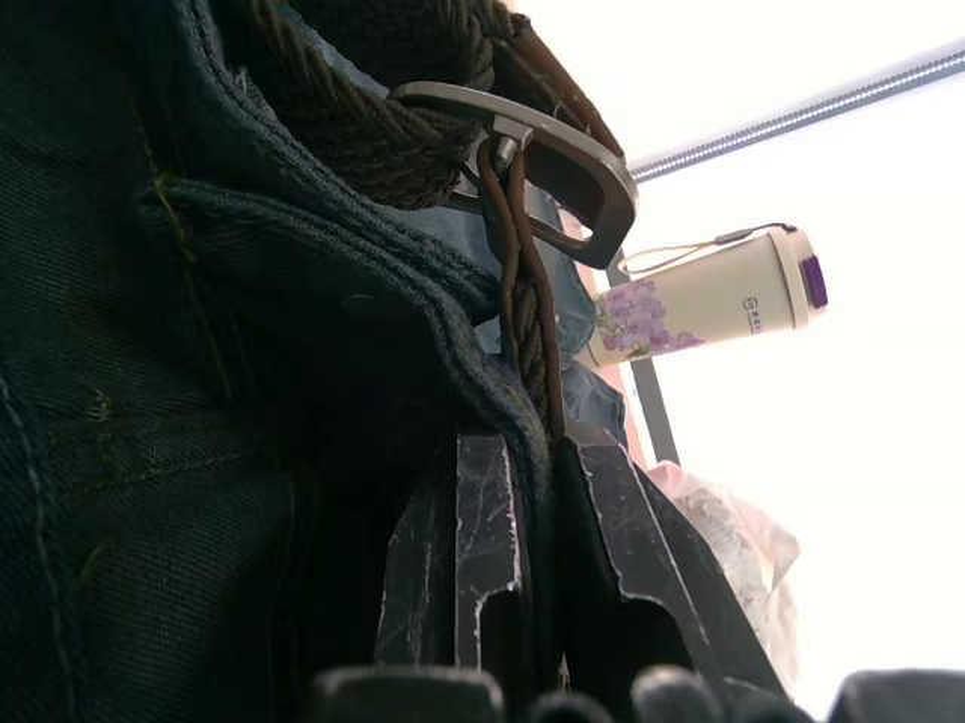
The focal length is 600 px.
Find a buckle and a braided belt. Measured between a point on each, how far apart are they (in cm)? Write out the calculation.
Buckle: pixel (591, 181), depth ≈ 12.0 cm
Braided belt: pixel (468, 67), depth ≈ 11.8 cm
Gap across the image ≈ 3.4 cm
Depth gap = 12.0 − 11.8 = 0.2 cm
Total distance = √(gap across the image² + depth gap²) = √(3.4² + 0.2²) = 3.4 cm
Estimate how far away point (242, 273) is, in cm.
9.2
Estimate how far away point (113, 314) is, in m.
0.09
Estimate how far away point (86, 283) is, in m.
0.09
